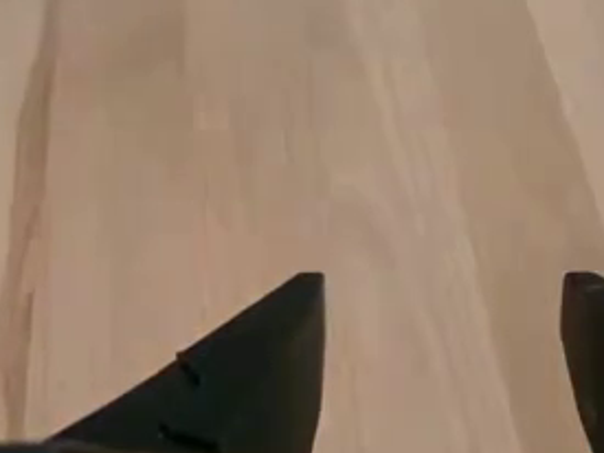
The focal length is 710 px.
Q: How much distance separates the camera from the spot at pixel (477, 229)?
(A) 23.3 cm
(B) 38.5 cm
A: (A) 23.3 cm
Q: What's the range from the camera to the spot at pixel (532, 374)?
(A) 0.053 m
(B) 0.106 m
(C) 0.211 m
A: (C) 0.211 m
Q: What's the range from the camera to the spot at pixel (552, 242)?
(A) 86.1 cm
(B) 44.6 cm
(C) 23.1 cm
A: (C) 23.1 cm
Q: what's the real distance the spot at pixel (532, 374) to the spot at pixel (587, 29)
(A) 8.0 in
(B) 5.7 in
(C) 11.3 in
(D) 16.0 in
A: (B) 5.7 in
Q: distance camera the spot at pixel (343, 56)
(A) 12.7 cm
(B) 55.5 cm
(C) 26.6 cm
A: (C) 26.6 cm
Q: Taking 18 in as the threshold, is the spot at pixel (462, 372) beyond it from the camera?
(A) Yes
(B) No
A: (B) No
